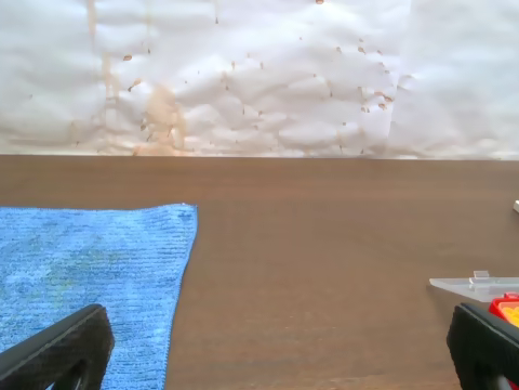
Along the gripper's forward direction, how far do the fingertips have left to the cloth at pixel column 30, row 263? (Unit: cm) 19.2
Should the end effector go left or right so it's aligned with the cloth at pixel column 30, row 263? left
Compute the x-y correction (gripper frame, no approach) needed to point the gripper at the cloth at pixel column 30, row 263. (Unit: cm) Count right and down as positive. -25.2, 14.0
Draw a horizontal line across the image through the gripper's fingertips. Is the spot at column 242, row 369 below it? yes
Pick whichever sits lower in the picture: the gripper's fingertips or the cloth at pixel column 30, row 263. the gripper's fingertips
